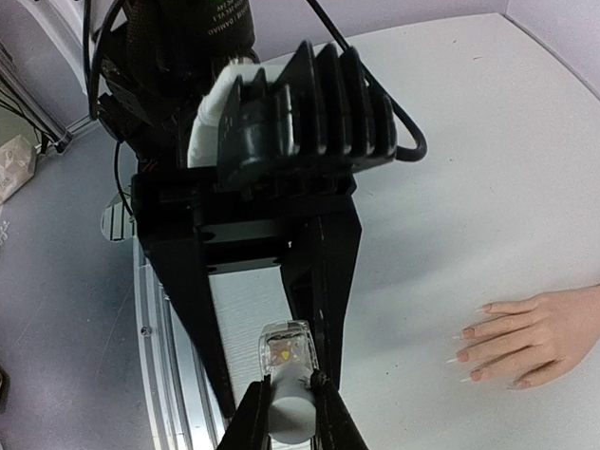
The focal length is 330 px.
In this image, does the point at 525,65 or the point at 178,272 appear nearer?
the point at 178,272

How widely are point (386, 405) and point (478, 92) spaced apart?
1.491 ft

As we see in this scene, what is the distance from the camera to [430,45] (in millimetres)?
506

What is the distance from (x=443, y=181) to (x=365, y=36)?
356 millimetres

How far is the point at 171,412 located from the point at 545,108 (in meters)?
0.66

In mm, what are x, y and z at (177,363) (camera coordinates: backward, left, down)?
(-311, 130, 147)

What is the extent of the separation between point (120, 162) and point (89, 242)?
14.7 centimetres

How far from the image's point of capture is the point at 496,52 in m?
0.47

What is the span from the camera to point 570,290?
25.9 centimetres

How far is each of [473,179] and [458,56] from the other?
0.28 meters

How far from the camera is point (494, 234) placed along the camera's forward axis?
0.33 m

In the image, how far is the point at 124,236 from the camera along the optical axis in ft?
1.34

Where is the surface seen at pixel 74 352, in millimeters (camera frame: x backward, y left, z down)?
(-339, 297, 169)

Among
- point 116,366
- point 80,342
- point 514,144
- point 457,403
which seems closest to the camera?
point 457,403

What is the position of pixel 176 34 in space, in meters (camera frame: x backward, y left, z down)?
(-0.119, 0.054, -0.083)

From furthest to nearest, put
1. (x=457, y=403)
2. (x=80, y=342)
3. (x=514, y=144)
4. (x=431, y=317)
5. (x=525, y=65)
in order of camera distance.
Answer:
(x=525, y=65) → (x=514, y=144) → (x=80, y=342) → (x=431, y=317) → (x=457, y=403)

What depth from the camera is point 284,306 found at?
334mm

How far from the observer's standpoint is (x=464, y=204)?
1.148ft

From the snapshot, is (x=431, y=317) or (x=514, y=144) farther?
(x=514, y=144)

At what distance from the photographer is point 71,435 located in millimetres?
285

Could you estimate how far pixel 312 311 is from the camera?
143 millimetres

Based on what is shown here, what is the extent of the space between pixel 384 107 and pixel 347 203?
8.8 centimetres
